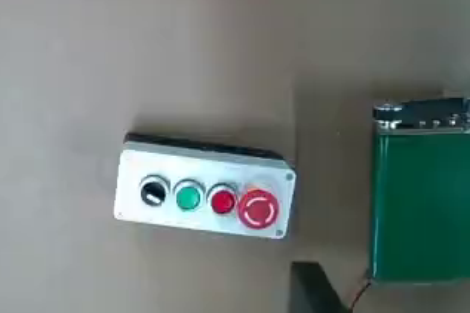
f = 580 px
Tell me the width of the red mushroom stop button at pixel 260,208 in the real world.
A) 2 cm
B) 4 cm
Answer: B)
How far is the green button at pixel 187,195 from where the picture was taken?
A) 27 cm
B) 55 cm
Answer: B)
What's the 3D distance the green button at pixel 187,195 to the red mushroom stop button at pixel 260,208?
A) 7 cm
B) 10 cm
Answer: A)
